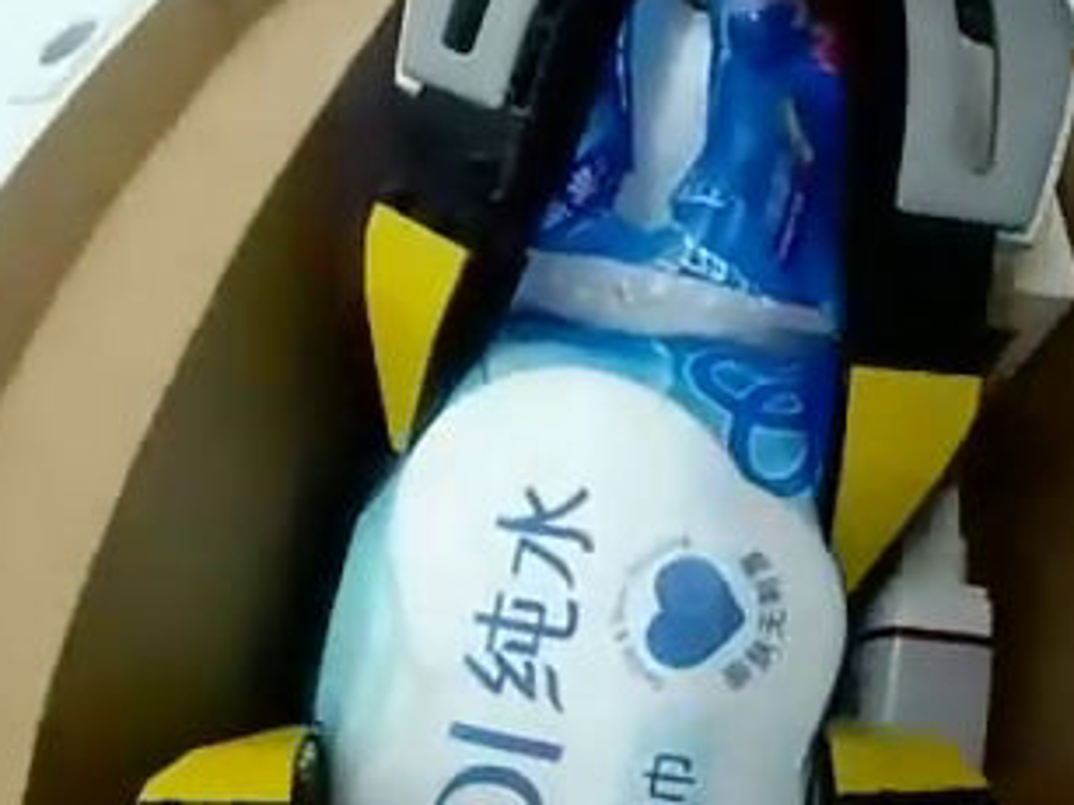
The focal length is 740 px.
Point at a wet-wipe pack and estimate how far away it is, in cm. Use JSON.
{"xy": [585, 652], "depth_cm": 10.2}
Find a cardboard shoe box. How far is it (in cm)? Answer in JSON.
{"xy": [117, 460], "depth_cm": 9.7}
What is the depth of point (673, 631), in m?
0.101
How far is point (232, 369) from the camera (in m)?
0.110
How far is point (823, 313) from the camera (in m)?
0.139
